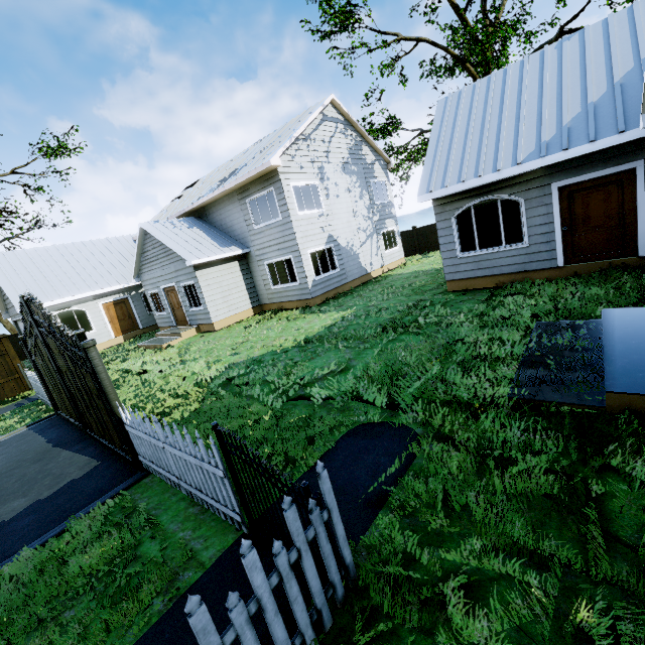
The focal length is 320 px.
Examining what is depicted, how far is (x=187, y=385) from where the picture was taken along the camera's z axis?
343 inches

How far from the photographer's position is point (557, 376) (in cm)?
429

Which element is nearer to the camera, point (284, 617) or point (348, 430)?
point (284, 617)

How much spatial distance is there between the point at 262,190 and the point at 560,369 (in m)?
13.4

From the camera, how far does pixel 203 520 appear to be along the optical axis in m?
3.99

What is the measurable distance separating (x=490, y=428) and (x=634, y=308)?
3.80 m

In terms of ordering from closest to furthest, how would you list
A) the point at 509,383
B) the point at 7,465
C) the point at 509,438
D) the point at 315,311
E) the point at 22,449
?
the point at 509,438
the point at 509,383
the point at 7,465
the point at 22,449
the point at 315,311

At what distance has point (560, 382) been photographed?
4316 mm

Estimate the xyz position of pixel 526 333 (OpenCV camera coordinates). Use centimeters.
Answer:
(402, 21, 635)

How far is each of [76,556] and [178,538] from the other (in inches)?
52.8

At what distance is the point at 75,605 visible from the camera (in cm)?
332

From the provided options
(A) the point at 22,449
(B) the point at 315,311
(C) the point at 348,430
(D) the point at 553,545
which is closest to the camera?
(D) the point at 553,545

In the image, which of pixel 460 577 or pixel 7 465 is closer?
pixel 460 577

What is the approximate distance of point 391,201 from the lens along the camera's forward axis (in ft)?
68.9

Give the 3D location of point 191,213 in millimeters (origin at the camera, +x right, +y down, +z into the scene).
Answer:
(-7430, -6225, 18359)

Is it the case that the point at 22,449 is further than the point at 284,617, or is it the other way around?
the point at 22,449

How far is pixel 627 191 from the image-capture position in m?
7.78

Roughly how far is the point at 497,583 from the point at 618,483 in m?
1.58

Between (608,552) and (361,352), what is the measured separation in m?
5.56

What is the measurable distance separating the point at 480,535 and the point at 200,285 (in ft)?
46.9

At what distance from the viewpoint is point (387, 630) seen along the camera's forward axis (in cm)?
238

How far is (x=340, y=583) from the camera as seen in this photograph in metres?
2.62

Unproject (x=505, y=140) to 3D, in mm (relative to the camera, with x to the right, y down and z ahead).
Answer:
(5171, -5143, 9117)
